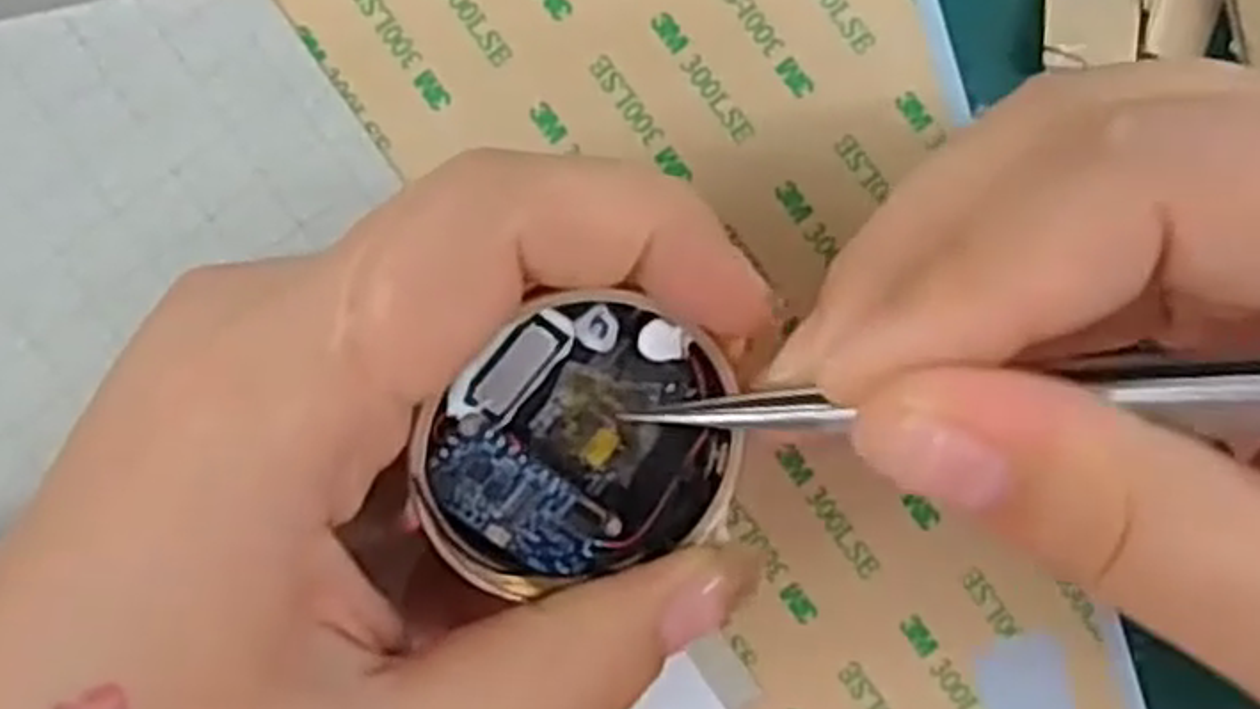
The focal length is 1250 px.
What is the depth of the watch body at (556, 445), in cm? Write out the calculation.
Endpoints: (409, 447), (740, 445)
Physical span ≈ 4.4 cm
Span in the image = √((740 - 409)² + (447 - 445)²) = 331 px
Distance from the camera = focal length · physical span / span in the image = 1250 · 4.4 / 331 = 16.6 cm
